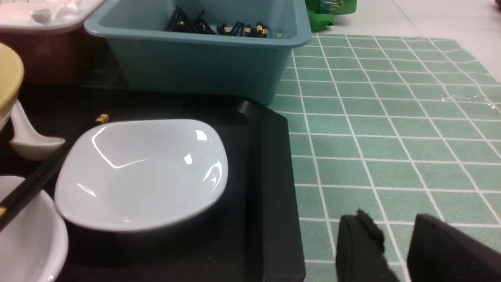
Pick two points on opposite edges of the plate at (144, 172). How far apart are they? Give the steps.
Physical size ≈ 12.3 cm
Opposite edges: (57, 180), (228, 172)
Size in pixels = √((228 − 57)² + (180 − 172)²) = 171 px
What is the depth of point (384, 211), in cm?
30.4
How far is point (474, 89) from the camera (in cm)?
49.9
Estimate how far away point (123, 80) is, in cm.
45.1
